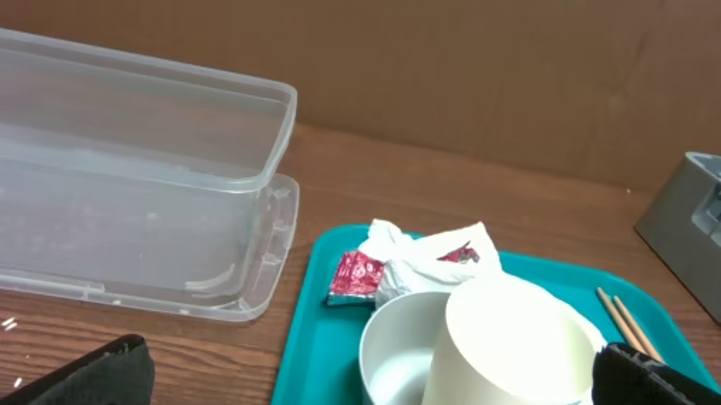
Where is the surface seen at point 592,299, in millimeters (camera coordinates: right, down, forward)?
(204, 85, 399)

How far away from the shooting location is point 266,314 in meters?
0.32

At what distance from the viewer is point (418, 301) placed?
11.39 inches

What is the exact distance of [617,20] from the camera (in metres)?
0.53

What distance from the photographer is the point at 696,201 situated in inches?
18.09

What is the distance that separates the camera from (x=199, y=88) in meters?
0.41

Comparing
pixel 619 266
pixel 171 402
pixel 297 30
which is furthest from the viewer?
pixel 297 30

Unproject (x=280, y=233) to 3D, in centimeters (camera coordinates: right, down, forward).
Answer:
(-6.7, 2.6, 39.4)

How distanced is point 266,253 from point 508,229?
0.828 ft

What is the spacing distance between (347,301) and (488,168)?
0.35 m

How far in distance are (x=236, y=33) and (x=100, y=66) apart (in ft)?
0.64

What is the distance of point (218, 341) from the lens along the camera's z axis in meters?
0.29

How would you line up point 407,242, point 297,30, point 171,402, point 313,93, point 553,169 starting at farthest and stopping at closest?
point 553,169 > point 313,93 > point 297,30 > point 407,242 > point 171,402

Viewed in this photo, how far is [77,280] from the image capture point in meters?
0.31

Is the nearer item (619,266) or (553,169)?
(619,266)

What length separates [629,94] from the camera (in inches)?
22.64

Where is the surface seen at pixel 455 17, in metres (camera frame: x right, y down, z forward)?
(0.112, -0.218, 0.537)

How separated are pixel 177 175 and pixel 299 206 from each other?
191 mm

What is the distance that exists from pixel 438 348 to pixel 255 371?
0.12 m

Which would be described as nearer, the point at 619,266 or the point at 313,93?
the point at 619,266

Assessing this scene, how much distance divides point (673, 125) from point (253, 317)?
1.938ft

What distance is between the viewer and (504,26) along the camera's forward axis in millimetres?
539

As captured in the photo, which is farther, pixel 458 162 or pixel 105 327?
pixel 458 162
